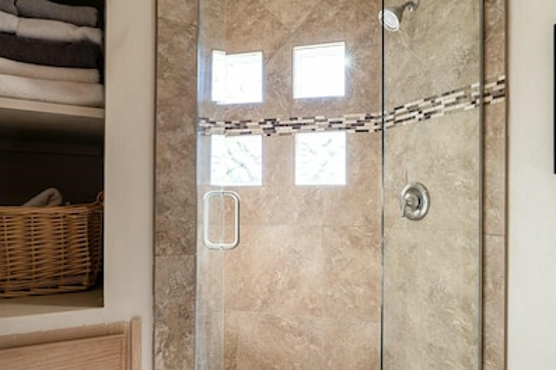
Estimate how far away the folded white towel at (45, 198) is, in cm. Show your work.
Endpoints: (21, 205), (63, 201)
Physical size ≈ 10.2 cm
Apparent size = √((63 − 21)² + (205 − 201)²) = 42 px
Focal length ≈ 390 px
Distance = focal length × physical size ÷ apparent size = 390 × 10.2 ÷ 42 = 94.7 cm
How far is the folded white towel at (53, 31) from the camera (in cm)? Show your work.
Endpoints: (16, 26), (102, 36)
Physical size ≈ 19.3 cm
Apparent size = √((102 − 16)² + (36 − 26)²) = 87 px
Distance = focal length × physical size ÷ apparent size = 390 × 19.3 ÷ 87 = 86.5 cm
